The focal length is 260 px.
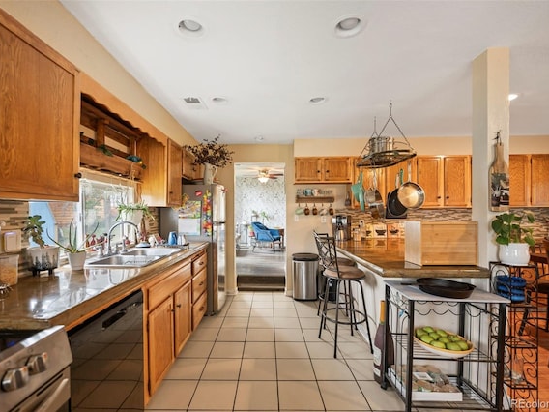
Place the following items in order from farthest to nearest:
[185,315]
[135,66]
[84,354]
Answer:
[185,315] > [135,66] > [84,354]

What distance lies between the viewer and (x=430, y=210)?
4.16 metres

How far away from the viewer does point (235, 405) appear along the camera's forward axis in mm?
1771

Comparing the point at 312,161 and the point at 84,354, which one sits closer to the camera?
the point at 84,354

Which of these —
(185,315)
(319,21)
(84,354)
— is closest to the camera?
(84,354)

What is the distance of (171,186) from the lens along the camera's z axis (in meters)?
2.84

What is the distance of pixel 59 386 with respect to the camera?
0.87m

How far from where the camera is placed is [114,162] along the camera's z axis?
2098 mm

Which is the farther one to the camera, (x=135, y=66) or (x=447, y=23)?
(x=135, y=66)

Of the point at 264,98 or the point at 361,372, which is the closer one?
the point at 361,372

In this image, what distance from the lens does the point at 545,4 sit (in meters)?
1.52

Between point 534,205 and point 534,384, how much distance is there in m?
2.86

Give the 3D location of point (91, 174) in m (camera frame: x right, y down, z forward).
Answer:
(-1.53, -0.26, 2.13)

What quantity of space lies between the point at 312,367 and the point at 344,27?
2.53 metres

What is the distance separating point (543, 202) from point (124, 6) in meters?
5.41

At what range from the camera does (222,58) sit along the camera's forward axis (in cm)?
192

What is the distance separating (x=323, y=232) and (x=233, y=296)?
1735mm

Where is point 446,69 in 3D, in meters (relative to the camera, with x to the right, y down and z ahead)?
(1.34, -1.07, 2.13)

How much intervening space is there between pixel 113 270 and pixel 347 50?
2.15 m

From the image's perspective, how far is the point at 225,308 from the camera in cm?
359

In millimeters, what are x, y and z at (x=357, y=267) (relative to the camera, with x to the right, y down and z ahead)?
(885, 663, 2882)

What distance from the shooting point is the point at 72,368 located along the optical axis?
1.00 meters

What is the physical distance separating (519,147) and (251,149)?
4007 millimetres
